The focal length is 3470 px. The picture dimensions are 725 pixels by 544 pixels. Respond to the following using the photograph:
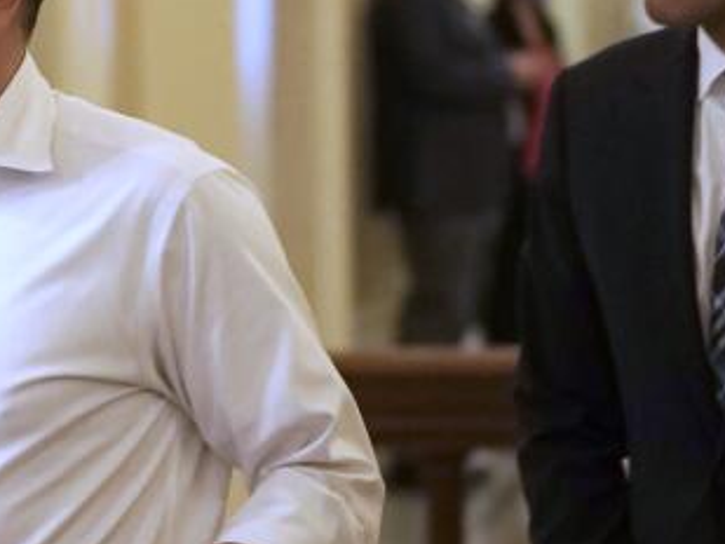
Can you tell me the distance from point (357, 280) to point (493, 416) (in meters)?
7.10

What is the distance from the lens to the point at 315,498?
8.99 ft

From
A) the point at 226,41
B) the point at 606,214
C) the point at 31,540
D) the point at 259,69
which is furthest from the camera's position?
the point at 259,69

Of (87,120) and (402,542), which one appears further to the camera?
(402,542)

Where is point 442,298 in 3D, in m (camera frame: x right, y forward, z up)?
(0.30, 13.00, -0.10)

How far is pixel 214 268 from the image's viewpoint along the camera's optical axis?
2.77 metres

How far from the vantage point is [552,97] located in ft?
11.2

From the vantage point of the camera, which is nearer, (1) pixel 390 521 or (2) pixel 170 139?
(2) pixel 170 139

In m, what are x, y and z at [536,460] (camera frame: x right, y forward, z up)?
(0.17, 3.39, -0.18)

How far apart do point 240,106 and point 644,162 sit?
631cm

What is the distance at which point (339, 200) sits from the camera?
11722 mm

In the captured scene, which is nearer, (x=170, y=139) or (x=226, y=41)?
(x=170, y=139)

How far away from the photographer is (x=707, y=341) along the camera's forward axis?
10.8 ft

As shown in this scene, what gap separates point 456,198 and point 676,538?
9.64 metres

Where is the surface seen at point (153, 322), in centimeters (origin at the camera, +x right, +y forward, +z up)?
(-17, 277, -4)

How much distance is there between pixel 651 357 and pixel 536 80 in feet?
35.2

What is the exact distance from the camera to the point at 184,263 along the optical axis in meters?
2.77

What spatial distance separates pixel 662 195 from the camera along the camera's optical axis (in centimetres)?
331

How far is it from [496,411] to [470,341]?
8.83m

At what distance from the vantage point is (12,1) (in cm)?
281

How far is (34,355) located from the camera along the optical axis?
2.74m

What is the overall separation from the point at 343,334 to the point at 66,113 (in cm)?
893

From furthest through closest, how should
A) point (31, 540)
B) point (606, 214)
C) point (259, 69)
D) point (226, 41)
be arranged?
point (259, 69) > point (226, 41) > point (606, 214) > point (31, 540)
